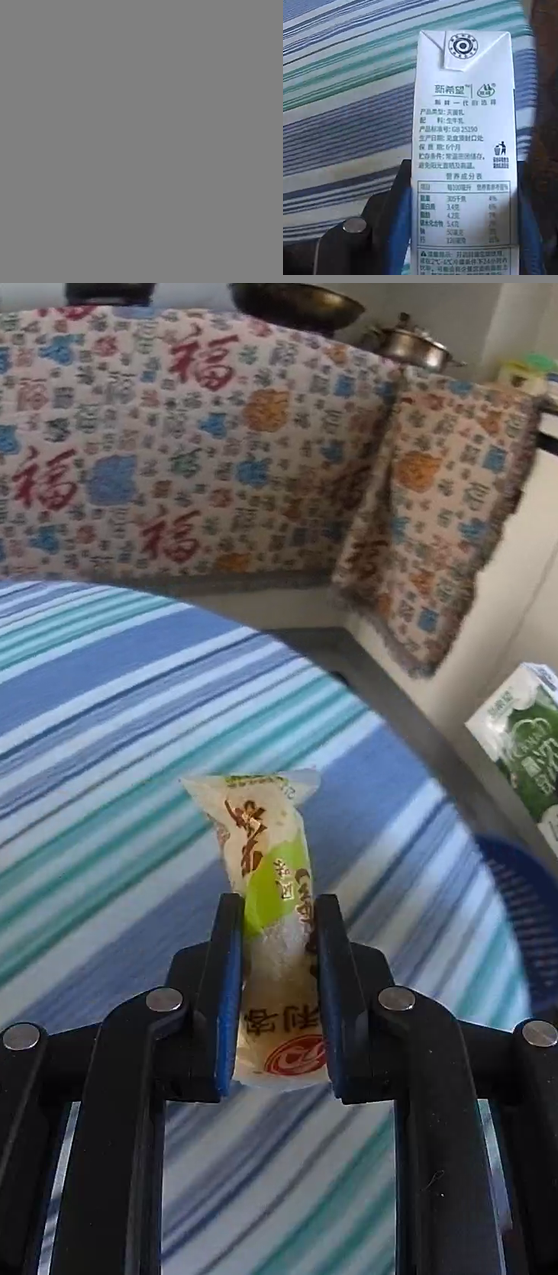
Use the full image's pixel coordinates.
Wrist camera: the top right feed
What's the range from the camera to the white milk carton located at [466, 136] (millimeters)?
115 millimetres
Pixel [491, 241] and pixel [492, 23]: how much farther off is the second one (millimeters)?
152 millimetres
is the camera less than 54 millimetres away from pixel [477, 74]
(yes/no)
no
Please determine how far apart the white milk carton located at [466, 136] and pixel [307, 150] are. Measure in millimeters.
181 millimetres
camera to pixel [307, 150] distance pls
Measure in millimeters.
254 millimetres
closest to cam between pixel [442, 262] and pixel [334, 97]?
pixel [442, 262]
